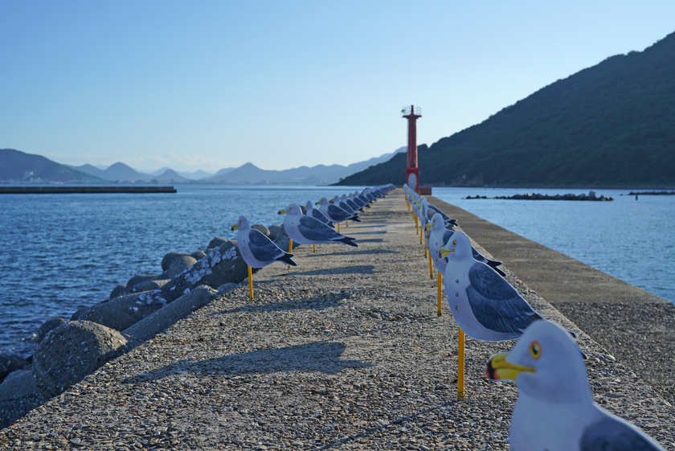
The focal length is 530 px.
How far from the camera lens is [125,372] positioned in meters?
6.29

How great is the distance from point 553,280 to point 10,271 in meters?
24.9

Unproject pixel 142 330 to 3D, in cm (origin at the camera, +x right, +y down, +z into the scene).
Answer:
(-343, 184, 933)

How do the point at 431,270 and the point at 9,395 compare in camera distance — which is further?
the point at 431,270

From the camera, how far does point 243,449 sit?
4422 mm

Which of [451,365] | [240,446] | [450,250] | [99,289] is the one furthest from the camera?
[99,289]

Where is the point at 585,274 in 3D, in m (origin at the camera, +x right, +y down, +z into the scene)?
(6.44, 1.27, 13.76)

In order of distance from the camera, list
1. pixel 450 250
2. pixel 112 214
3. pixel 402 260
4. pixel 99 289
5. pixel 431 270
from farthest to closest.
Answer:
pixel 112 214 > pixel 99 289 > pixel 402 260 > pixel 431 270 > pixel 450 250

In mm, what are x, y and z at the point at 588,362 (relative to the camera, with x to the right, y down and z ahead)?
(3045, 1657, 6426)

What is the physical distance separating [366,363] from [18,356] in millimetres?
8364

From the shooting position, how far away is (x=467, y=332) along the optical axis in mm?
5062

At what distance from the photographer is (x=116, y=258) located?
2950cm

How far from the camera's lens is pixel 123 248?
3403 cm

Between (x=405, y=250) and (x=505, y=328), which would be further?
(x=405, y=250)

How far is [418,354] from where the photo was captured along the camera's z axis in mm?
6832

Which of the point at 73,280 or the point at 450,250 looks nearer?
the point at 450,250

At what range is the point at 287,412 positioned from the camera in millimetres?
5117

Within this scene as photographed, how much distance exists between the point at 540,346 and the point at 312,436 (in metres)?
2.74

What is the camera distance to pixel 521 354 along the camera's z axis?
8.54ft

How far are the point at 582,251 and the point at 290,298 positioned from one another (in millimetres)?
19455

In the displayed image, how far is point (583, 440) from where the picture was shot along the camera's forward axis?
2.42m

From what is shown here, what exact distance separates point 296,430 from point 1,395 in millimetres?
5237

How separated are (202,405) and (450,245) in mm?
2991
